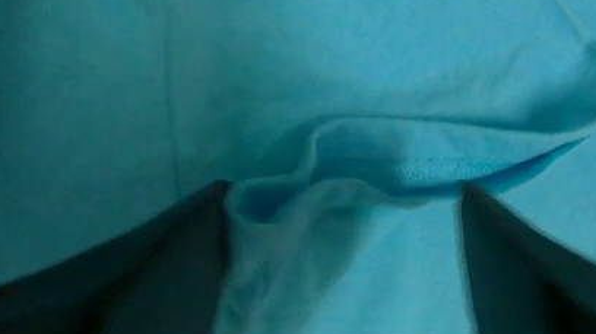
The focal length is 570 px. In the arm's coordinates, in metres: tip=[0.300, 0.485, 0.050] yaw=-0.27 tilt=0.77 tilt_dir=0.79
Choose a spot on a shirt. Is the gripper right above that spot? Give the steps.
Shirt: at (383, 156)
Going straight down, the gripper lands at: (322, 175)
Error right in the image ≈ 0.022 m
Error up in the image ≈ 0.002 m
Image right, in the arm's axes = (cos(yaw), sin(yaw)) = (cos(-0.27), sin(-0.27)) = (0.964, -0.267)
Image up, in the arm's axes = (-sin(yaw), cos(yaw)) = (0.267, 0.964)
Move = error right * image right + error up * image up = 0.022 * (0.964, -0.267) + 0.002 * (0.267, 0.964) = (0.022, -0.004) m
Target = tip + move = (0.300, 0.485) + (0.022, -0.004) = (0.322, 0.481) m
Distance to move = sqrt(0.022^2 + (-0.004)^2) = 0.022 m
Lined up (within 0.02 m)? 0.022 >= 0.02, so no
